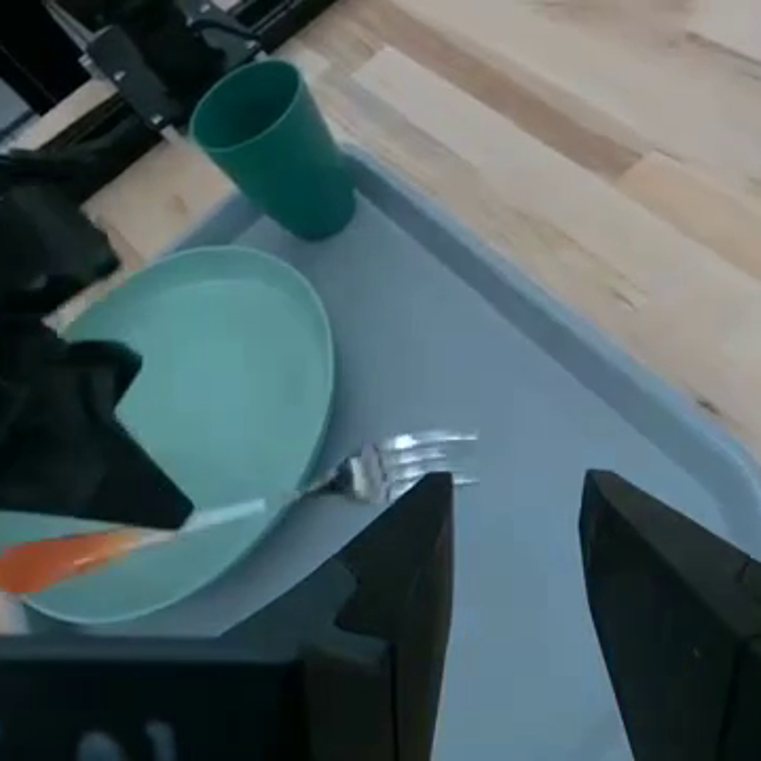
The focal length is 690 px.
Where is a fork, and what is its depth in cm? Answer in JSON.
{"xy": [377, 474], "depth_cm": 38.9}
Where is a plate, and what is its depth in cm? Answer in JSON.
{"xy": [218, 313], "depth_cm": 48.3}
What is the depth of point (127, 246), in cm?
57.0
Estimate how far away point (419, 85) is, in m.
0.55
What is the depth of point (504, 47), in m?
0.54
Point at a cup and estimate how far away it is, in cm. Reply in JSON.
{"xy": [265, 140], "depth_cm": 40.5}
